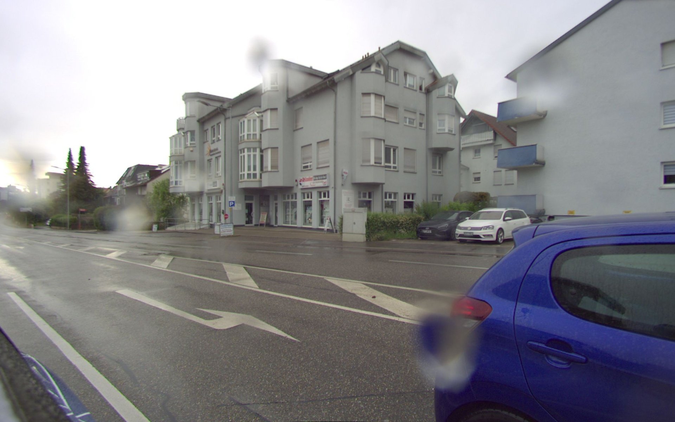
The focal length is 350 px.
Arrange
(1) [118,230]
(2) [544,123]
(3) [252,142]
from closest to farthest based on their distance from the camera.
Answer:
(2) [544,123] < (3) [252,142] < (1) [118,230]

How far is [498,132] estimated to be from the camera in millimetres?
37132

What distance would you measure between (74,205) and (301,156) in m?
78.8

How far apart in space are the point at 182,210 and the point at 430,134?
30.5 m

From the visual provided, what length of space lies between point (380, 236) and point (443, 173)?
579 inches

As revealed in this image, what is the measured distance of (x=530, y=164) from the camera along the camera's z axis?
19.0 m

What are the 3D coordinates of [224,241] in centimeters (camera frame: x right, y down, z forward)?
(-655, 183, 2123)

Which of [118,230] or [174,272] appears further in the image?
[118,230]

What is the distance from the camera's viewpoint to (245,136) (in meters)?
27.3

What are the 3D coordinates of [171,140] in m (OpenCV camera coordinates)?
(-15.90, -6.71, 34.76)

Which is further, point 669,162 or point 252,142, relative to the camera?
point 252,142

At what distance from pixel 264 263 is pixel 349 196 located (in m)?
12.7

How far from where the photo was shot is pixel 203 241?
21.1 metres

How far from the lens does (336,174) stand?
22.0 meters

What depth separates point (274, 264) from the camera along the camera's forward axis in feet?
33.3

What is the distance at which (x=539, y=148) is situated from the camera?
19.2 metres

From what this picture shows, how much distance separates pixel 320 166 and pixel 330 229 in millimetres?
4302

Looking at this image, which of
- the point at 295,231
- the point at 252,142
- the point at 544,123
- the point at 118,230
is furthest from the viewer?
the point at 118,230

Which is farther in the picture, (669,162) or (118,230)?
(118,230)

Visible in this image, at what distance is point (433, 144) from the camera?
27081mm

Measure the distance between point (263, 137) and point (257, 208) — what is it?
255 inches

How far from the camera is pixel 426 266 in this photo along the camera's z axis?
9.11m

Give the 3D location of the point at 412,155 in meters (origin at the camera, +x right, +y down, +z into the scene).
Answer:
(6.08, -3.95, 26.50)
